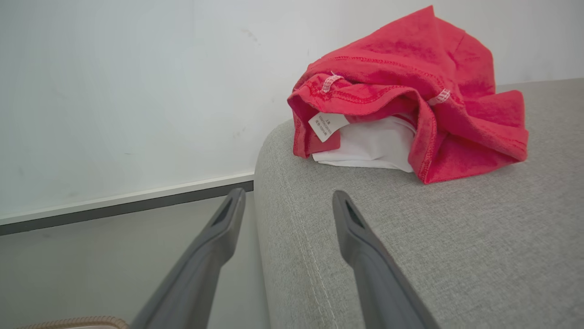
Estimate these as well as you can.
- relative depth the wall at pixel (113, 91) wrt the small label at pixel (327, 125): 277 millimetres
- nearest to cam (the surface at (43, 310)|the red jersey at pixel (410, 105)): The red jersey at pixel (410, 105)
- depth order the surface at (512, 29) vs the surface at (302, 18) - farther: The surface at (512, 29)
